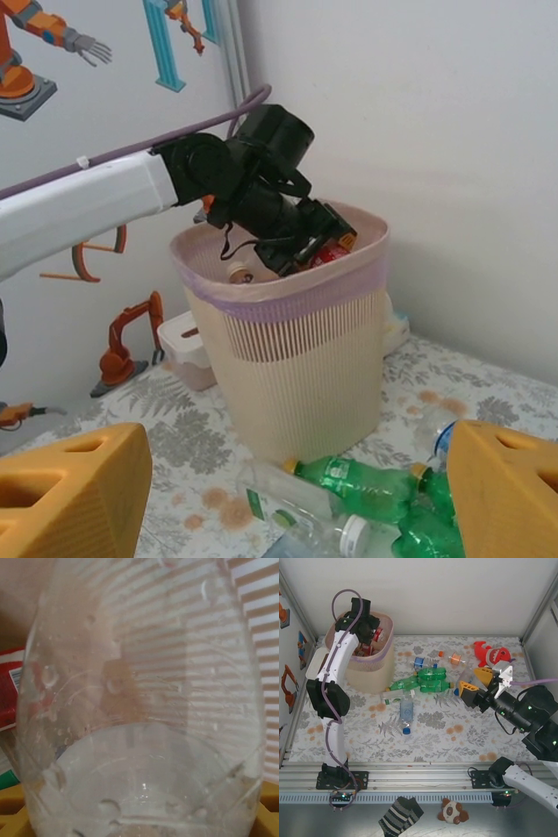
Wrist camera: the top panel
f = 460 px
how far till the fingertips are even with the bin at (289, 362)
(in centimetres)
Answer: Still 35.0cm.
